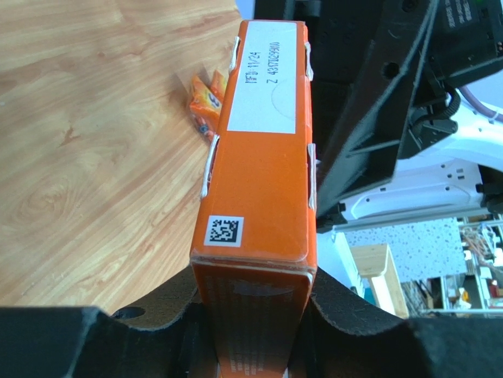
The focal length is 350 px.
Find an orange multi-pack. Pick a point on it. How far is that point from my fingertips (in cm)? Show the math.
Where the fingertips would meet: at (253, 244), depth ≈ 14.9 cm
Orange multi-pack: at (254, 237), depth ≈ 6.9 cm
Forward = object depth - fingertip depth = 6.9 - 14.9 = -8.0 cm
Right of the fingertips ≈ 0.0 cm
Down from the fingertips ≈ -1.1 cm
Straight-line distance = sqrt(forward^2 + right^2 + down^2) = sqrt((-8.0)^2 + 0.0^2 + (-1.1)^2) = 8.1 cm
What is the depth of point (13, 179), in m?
0.289
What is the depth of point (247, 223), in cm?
7.1
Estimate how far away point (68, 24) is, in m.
0.360
